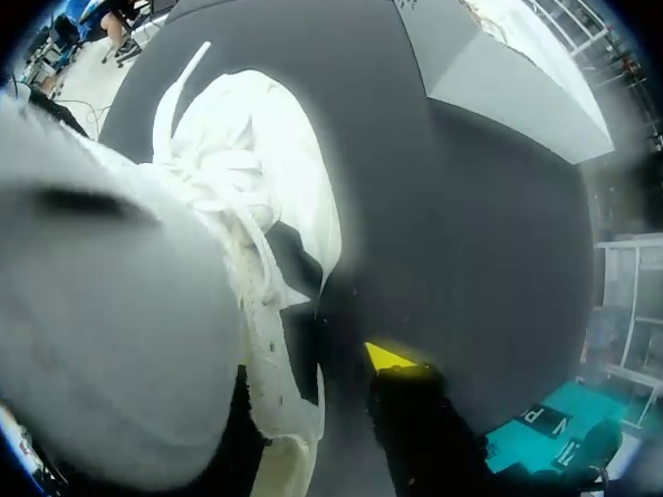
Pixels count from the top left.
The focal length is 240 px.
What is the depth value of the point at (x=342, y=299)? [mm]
about 162 mm
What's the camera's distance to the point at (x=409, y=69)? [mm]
about 178 mm
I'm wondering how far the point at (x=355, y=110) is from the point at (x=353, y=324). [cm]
about 16.8 cm
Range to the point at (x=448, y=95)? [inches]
about 6.6 in
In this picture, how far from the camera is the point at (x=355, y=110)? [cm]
about 17.0 cm
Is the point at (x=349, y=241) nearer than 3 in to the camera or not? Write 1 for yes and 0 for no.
0
